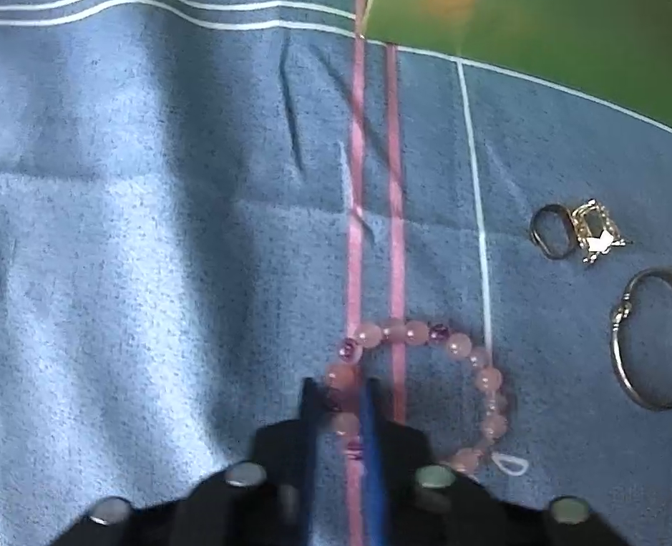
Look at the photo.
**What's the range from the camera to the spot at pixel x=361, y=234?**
14.7 centimeters from the camera.

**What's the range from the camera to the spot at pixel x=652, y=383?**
14.2 centimeters from the camera.

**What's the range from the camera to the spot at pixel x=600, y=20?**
13.4 centimeters from the camera.

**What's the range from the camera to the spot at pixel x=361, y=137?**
15.7 centimeters from the camera.

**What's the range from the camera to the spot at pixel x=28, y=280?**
13.0 centimeters from the camera.

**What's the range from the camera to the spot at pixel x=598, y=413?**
13.7 centimeters from the camera.

